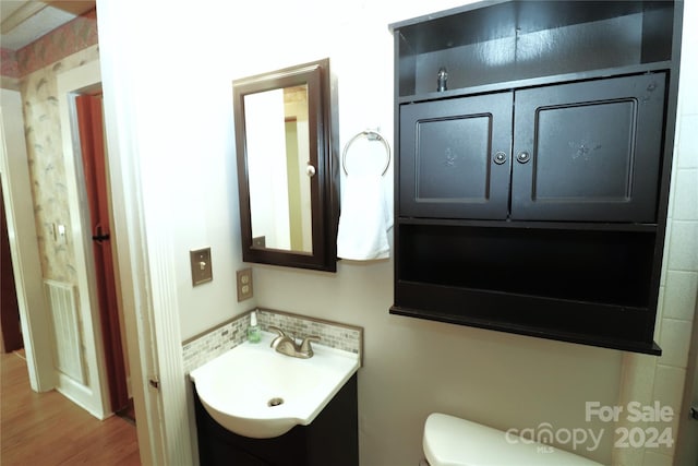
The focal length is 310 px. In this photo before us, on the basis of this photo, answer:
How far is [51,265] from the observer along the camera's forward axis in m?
2.21

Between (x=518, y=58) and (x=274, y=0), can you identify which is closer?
(x=518, y=58)

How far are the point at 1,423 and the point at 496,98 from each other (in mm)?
3287

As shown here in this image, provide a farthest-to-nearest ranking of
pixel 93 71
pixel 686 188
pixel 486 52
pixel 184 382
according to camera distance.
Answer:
pixel 93 71 → pixel 184 382 → pixel 486 52 → pixel 686 188

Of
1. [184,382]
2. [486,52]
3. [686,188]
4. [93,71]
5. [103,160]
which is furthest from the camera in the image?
[103,160]

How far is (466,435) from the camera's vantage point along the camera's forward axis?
102 centimetres

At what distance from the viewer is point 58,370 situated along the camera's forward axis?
232 cm

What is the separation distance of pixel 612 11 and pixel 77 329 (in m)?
3.08

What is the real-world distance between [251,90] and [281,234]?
57 cm

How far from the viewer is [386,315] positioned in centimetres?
119

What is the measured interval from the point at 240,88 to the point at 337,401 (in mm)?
1244

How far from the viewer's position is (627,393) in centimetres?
88

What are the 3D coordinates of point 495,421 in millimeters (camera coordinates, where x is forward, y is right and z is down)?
(1070, 508, 654)

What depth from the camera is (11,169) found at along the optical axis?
208 cm

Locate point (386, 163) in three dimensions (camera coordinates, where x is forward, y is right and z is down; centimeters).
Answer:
(110, 13, -25)

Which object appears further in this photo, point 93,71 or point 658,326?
point 93,71

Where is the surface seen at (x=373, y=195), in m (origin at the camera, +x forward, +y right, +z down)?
(1.03, 0.08, -0.12)

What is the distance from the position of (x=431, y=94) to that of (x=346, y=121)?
37 centimetres

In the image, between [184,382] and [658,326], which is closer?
[658,326]

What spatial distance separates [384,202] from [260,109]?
0.64 m

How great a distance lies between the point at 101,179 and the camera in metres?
1.93

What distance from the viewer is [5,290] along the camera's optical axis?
2.85 meters

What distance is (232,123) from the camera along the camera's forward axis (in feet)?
4.30
